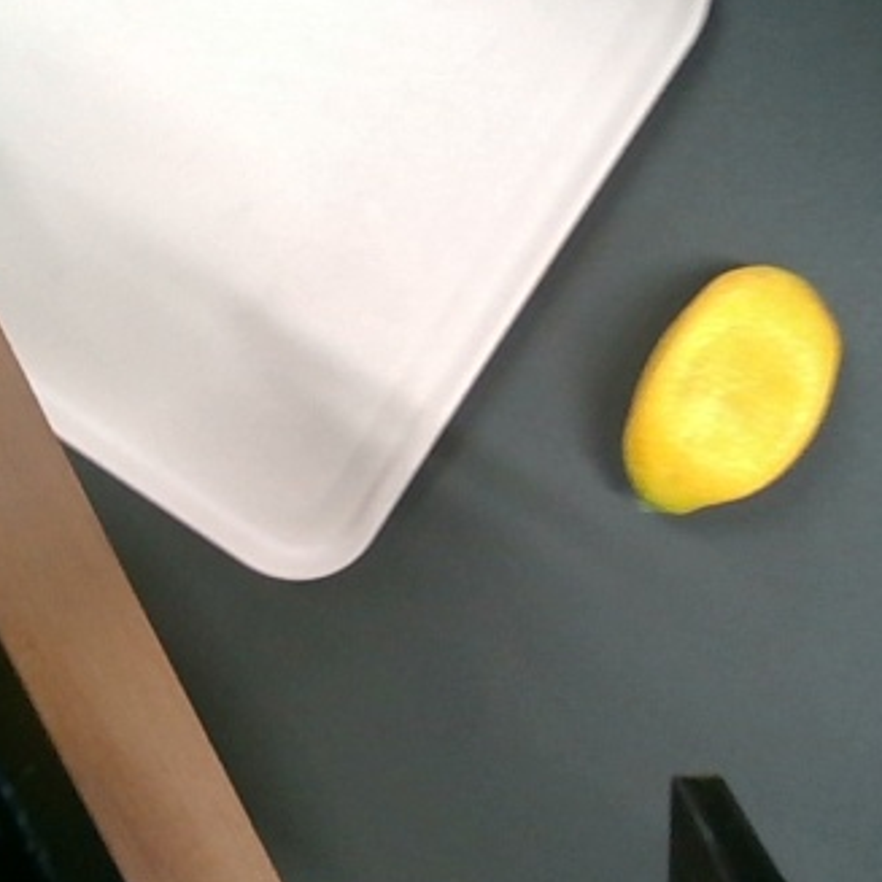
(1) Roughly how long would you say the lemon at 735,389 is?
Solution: 8.3 cm
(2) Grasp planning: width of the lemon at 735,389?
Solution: 5.5 cm
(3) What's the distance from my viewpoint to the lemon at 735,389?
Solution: 32.1 cm
